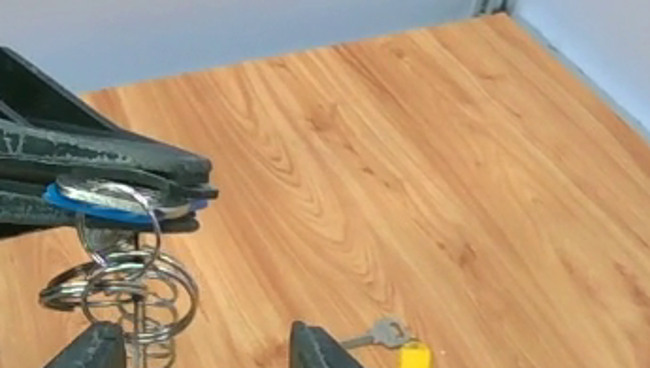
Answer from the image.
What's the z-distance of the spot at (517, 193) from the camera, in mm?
Approximately 708 millimeters.

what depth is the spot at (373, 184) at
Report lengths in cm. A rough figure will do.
Approximately 69 centimeters.

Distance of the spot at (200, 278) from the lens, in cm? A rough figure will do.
Approximately 59 centimeters.

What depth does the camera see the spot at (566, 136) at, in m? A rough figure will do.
Approximately 0.78 meters.

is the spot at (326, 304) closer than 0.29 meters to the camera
Nope.

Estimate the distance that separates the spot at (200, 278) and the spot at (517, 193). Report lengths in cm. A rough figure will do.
Approximately 28 centimeters.

